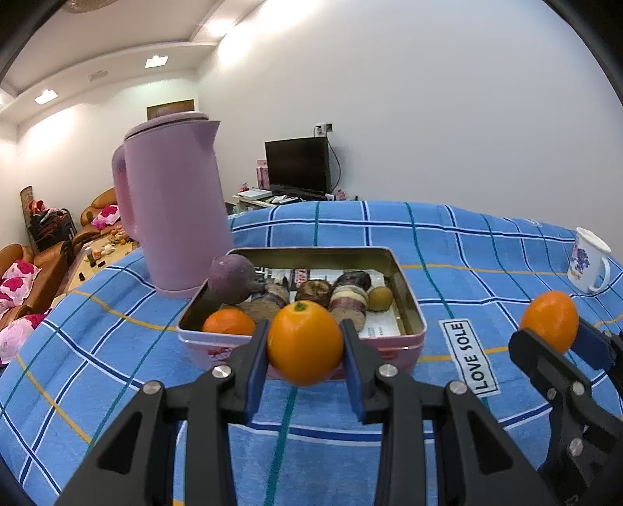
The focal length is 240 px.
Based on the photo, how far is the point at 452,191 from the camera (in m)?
1.163

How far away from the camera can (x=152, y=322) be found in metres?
0.241

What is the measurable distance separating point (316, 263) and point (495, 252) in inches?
12.41

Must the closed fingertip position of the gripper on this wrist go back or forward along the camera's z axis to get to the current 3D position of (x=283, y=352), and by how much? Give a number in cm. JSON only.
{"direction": "back", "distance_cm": 4.0}

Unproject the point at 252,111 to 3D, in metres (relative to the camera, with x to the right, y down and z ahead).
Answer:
(-0.593, -1.766, 2.250)

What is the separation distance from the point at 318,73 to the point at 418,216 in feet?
6.018

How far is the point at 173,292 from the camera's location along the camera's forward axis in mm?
283

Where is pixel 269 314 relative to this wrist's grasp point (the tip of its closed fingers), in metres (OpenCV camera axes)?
(-0.034, 0.012, 0.095)

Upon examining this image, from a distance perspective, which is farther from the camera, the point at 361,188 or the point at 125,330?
the point at 361,188

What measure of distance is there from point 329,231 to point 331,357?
29.2 cm

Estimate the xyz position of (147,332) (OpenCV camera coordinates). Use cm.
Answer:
(-18.1, 7.6, 22.5)

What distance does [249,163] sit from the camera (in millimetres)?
2676

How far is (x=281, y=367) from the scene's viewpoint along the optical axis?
3.64 inches

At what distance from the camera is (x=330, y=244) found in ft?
1.166

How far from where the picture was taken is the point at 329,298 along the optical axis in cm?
23.6

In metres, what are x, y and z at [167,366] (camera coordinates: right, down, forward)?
(-0.130, 0.095, 0.185)

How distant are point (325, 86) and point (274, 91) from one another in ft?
2.274

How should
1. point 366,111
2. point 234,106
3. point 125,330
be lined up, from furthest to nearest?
point 234,106 > point 366,111 > point 125,330

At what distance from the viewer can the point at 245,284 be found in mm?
223

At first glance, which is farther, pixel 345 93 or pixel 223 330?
pixel 345 93

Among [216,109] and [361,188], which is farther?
[216,109]

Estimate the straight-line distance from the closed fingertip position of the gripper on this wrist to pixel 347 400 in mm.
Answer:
78

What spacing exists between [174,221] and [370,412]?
0.273 m

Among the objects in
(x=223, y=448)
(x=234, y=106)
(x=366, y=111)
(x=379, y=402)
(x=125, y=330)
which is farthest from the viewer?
(x=234, y=106)

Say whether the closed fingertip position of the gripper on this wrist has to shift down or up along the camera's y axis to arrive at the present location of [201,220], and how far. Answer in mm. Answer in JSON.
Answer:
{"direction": "up", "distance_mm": 91}

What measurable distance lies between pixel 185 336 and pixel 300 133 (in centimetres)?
212.1

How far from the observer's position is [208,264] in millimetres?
290
